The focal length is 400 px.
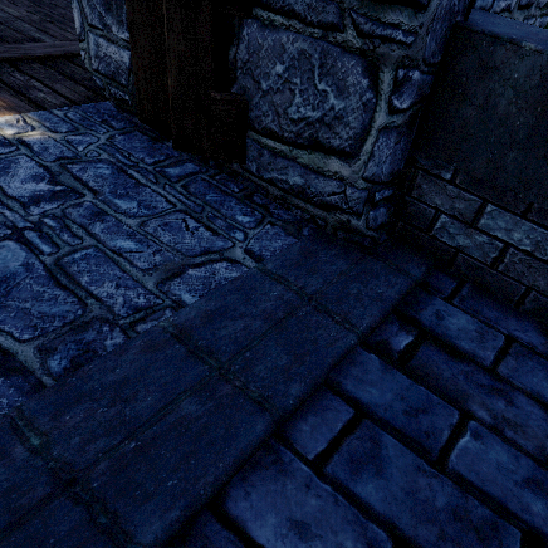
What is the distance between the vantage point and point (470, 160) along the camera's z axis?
1.82m

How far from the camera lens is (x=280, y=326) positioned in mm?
1623

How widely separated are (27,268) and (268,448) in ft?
3.98

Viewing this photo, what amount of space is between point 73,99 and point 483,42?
2801mm

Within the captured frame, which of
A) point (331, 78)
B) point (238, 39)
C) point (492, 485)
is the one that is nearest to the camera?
point (492, 485)

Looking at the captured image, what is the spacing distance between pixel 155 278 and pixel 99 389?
0.56 metres

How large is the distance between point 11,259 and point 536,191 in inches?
87.5

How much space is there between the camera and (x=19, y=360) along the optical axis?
140cm

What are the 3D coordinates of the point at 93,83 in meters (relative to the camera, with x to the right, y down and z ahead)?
(-1.40, -1.49, 3.50)

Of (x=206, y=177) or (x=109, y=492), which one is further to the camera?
(x=206, y=177)

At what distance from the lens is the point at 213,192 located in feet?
7.78

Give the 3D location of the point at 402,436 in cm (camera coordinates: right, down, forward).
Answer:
(46, 58, 134)

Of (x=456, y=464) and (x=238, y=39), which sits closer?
(x=456, y=464)

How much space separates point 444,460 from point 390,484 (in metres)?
0.25

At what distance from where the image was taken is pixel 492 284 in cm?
199

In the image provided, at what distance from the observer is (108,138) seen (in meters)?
2.71

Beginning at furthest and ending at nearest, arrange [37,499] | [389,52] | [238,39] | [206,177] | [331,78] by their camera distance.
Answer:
[206,177], [238,39], [331,78], [389,52], [37,499]

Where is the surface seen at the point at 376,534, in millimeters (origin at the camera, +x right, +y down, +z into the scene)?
(297, 755, 1079)

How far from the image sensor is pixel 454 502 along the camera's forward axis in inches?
45.5

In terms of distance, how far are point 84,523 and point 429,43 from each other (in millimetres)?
1967

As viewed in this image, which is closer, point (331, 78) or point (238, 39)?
point (331, 78)

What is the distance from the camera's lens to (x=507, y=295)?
6.42 feet

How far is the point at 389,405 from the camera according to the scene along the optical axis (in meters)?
1.42
